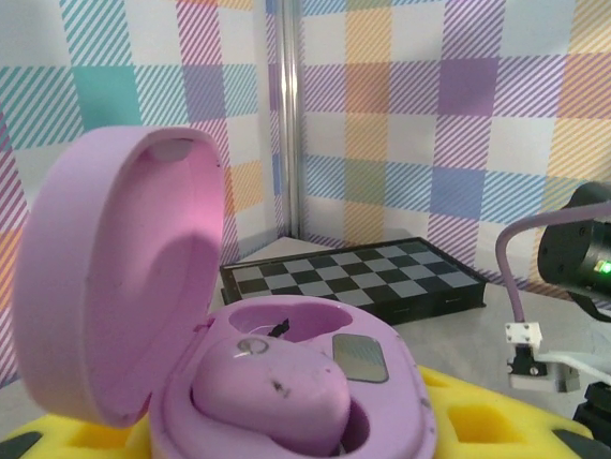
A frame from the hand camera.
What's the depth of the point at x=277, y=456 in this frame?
~5.0 centimeters
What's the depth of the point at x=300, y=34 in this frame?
~81.1 centimeters
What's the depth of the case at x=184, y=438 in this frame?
~5.2 centimeters
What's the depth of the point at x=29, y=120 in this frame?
~46.7 centimeters
